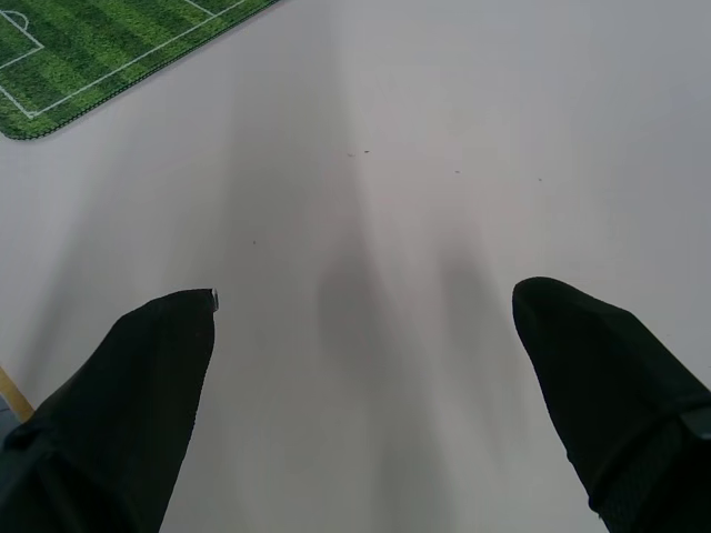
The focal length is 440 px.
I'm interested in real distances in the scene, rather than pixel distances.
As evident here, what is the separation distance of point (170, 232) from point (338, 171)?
6.7cm

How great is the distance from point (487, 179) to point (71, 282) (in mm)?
155

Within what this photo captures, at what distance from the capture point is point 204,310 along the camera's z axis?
93 mm

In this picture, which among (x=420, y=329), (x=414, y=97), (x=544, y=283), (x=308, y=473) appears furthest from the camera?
(x=414, y=97)

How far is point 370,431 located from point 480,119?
0.134 meters

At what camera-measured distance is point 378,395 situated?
5.02 inches

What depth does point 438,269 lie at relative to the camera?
14.8cm

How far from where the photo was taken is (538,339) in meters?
0.087

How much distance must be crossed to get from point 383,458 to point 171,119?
0.166 m

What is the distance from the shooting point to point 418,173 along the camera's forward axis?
170 mm

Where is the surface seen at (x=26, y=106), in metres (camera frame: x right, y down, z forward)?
(-0.150, -0.074, 0.203)

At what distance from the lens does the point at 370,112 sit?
19.0cm

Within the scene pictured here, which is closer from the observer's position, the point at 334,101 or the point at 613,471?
the point at 613,471

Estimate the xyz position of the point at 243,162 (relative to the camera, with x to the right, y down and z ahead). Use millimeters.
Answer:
(-42, -41, 178)

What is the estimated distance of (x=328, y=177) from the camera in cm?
17.2

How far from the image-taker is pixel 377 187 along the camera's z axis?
0.168 meters

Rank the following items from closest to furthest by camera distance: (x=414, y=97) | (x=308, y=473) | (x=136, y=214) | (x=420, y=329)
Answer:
(x=308, y=473) → (x=420, y=329) → (x=136, y=214) → (x=414, y=97)

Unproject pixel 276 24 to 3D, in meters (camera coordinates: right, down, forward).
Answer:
(-0.038, -0.126, 0.230)

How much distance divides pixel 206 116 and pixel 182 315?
13.8 cm

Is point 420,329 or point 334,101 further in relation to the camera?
point 334,101

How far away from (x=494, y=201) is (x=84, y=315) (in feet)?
0.487

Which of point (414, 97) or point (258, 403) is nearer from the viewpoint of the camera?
point (258, 403)

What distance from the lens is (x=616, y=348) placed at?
0.220ft
